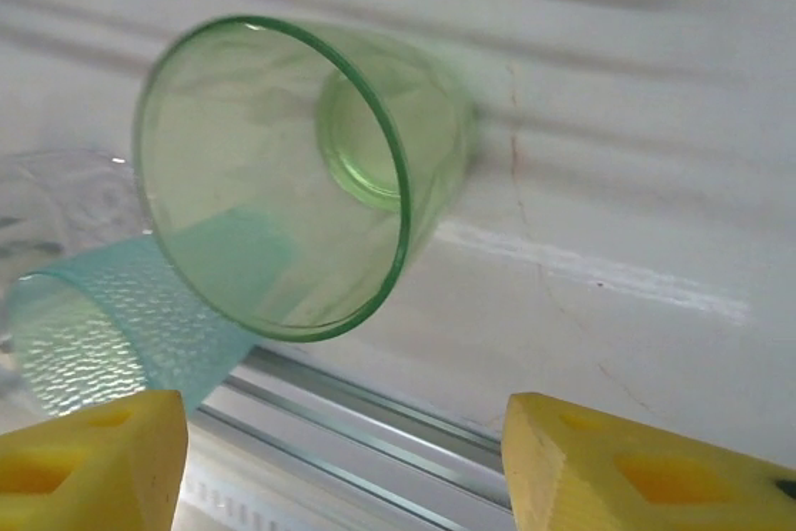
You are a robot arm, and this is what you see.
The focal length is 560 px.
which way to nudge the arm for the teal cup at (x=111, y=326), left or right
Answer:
Left.
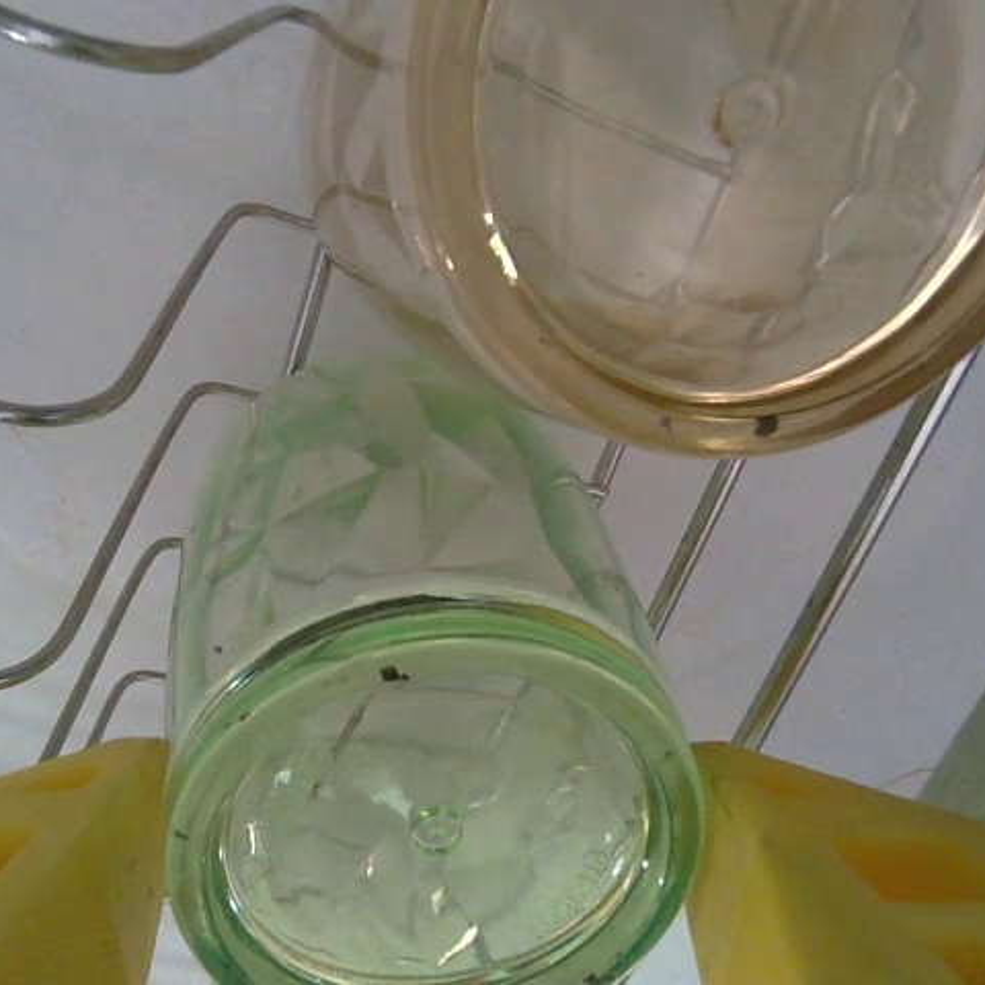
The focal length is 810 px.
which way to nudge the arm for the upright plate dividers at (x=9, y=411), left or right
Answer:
Left.
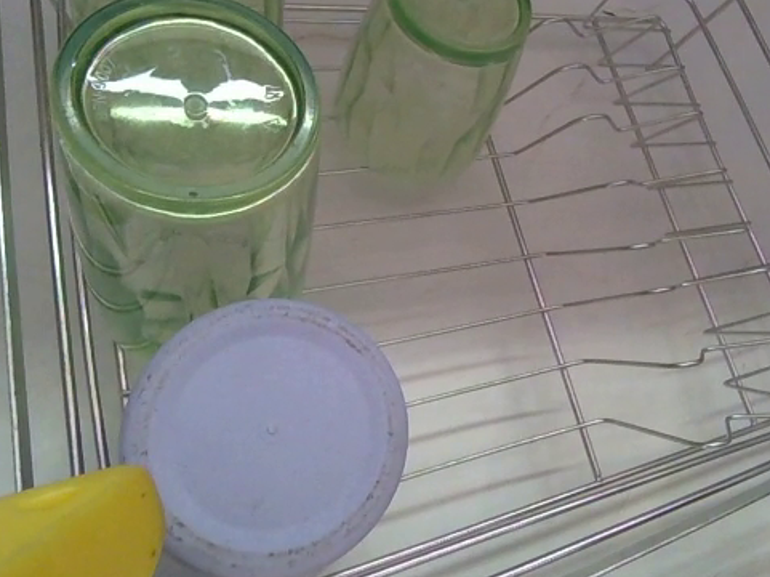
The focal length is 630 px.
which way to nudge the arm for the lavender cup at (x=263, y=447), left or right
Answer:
Left.
